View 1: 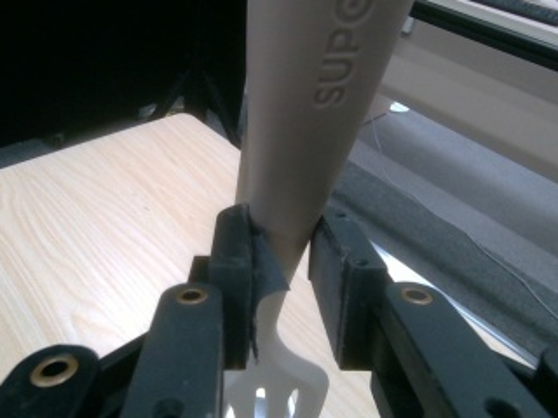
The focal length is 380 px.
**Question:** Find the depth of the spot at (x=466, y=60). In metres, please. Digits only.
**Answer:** 1.444

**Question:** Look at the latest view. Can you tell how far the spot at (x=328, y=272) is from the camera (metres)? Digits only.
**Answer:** 0.088

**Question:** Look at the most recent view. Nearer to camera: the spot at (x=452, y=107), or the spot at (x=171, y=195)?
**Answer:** spot at (x=171, y=195)

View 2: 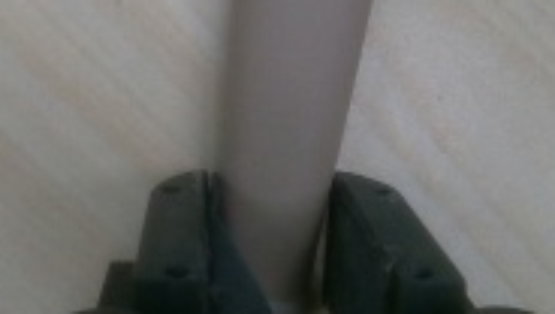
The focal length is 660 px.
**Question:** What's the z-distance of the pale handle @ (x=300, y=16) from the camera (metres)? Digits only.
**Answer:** 0.087

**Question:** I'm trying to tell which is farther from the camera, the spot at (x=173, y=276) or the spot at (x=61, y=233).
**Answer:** spot at (x=61, y=233)

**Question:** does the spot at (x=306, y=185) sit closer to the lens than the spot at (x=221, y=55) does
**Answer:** yes

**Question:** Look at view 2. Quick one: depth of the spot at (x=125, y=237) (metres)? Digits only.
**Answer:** 0.113

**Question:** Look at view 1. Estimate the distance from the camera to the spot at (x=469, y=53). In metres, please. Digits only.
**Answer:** 1.426

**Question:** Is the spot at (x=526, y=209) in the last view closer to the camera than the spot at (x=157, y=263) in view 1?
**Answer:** yes

